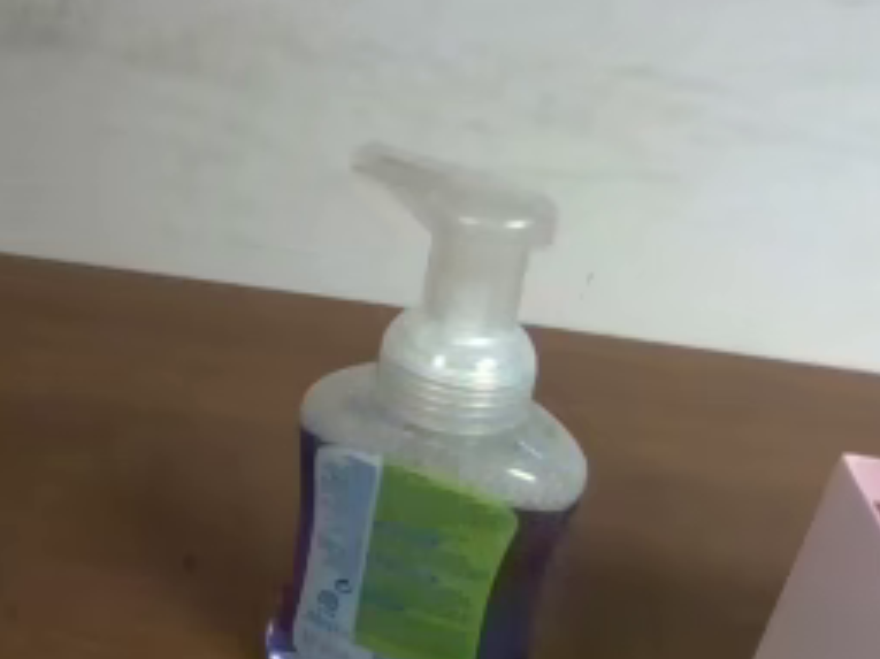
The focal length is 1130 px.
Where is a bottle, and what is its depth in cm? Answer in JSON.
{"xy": [443, 470], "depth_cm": 29.2}
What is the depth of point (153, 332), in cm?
56.2
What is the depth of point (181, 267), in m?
0.628
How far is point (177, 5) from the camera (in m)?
0.557
